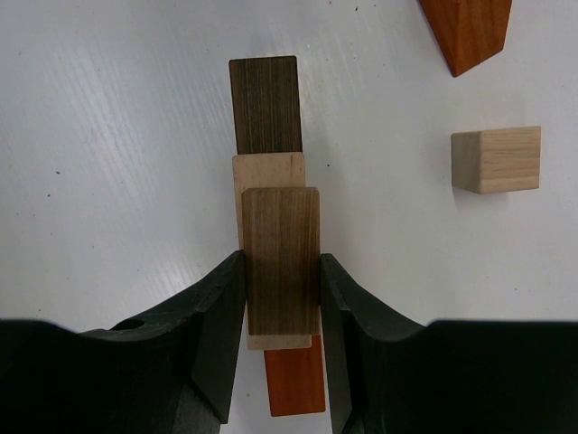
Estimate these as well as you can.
- teleop check: sideways distance from claw to the brown block at column 492, row 160?
- right: 10 cm
- How far does the hand need to go straight ahead to be even with the brown block at column 492, row 160?
- 4 cm
